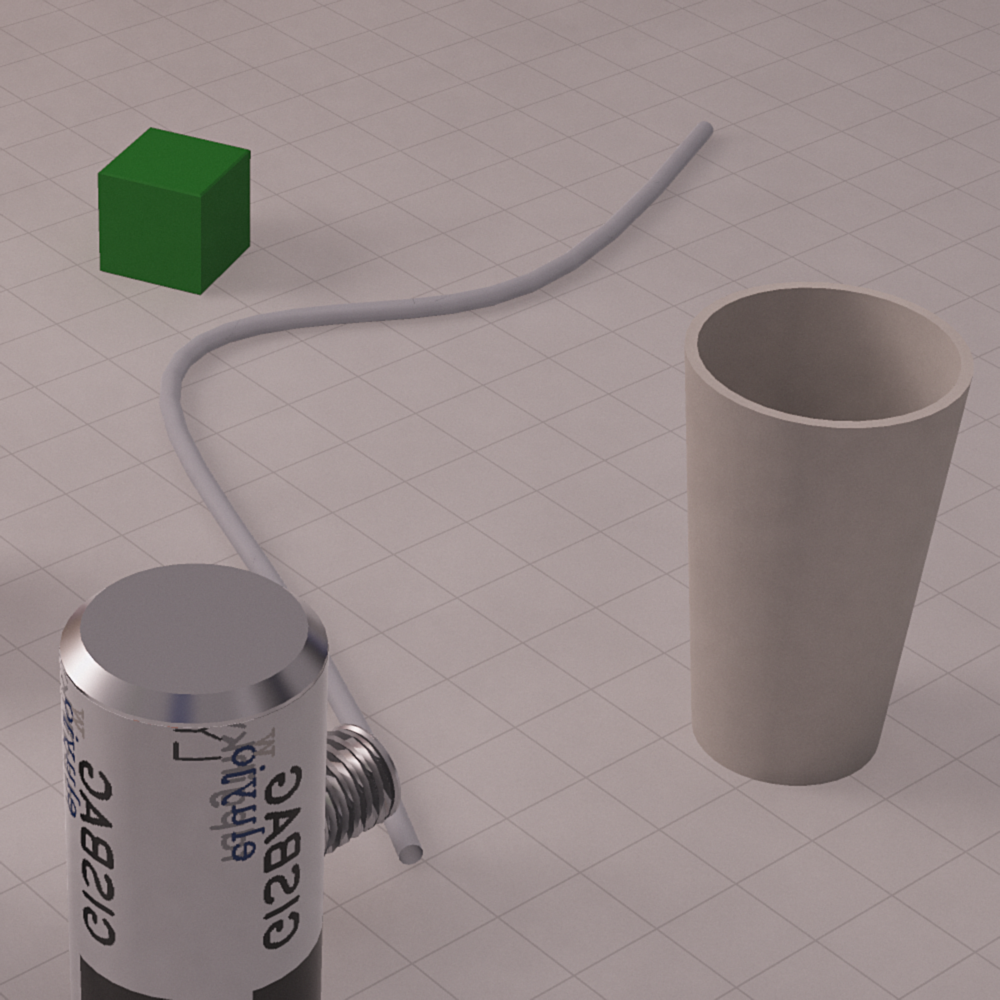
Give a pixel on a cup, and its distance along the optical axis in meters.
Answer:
(810, 515), 0.781 meters

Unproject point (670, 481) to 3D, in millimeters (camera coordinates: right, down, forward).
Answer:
(49, -5, 953)

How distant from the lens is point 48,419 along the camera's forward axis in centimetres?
96.6

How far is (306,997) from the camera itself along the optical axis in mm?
686

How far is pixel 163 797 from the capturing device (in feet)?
2.096

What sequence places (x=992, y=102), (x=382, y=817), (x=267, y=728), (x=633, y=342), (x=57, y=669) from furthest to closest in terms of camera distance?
(x=992, y=102)
(x=633, y=342)
(x=57, y=669)
(x=382, y=817)
(x=267, y=728)

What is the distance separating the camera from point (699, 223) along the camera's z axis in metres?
1.088

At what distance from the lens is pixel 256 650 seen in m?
0.643

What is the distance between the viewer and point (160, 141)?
1042 mm

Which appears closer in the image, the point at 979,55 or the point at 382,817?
the point at 382,817

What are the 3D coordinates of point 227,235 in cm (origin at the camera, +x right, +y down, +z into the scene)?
(-8.6, -8.4, 103.9)

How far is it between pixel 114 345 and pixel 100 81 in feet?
0.606

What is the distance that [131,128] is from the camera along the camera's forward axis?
1.128 m

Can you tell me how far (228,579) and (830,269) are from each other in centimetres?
44.3

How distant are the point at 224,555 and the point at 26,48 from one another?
334 millimetres

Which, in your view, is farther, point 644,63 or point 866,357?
point 644,63

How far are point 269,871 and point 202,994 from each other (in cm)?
3.1

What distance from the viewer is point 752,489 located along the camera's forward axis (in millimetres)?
782
